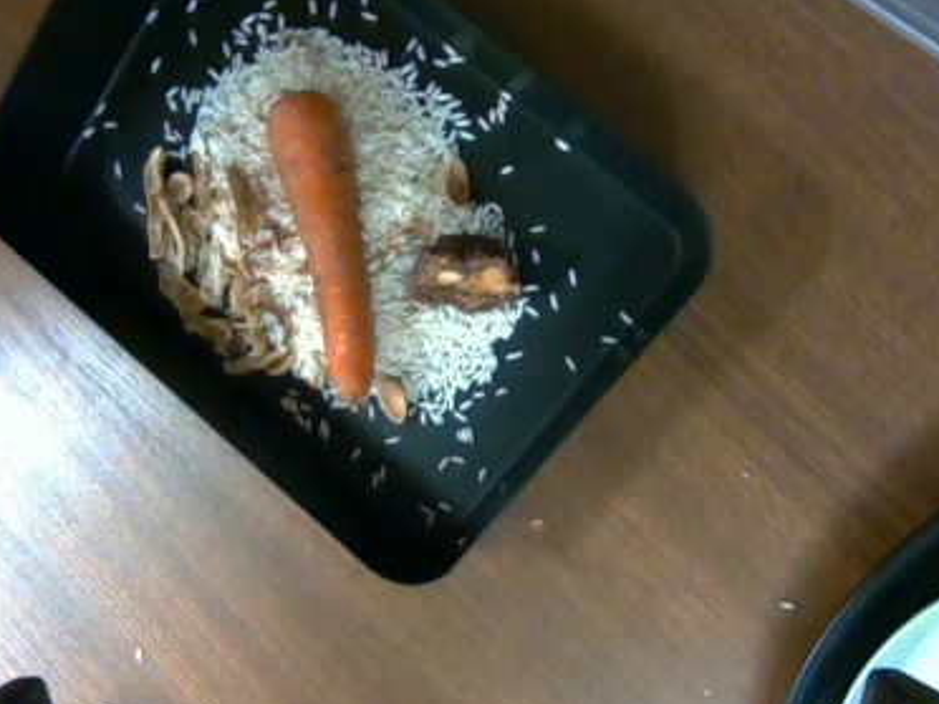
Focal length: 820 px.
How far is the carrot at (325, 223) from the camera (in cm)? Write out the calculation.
Physical size: about 12.2 cm
Edges: (299, 92), (360, 396)
Size in the image = sqrt((360 - 299)^2 + (396 - 92)^2) = 310 px
Depth = focal length * physical size / size in the image = 820 * 12.2 / 310 = 32.3 cm
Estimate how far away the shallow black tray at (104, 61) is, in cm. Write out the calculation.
Physical size: about 19.4 cm
Edges: (164, 381), (473, 31)
Size in the image = sqrt((473 - 164)^2 + (381 - 31)^2) = 467 px
Depth = focal length * physical size / size in the image = 820 * 19.4 / 467 = 34.1 cm
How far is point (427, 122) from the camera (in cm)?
33.1
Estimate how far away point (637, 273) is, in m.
0.33
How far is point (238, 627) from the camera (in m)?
0.40
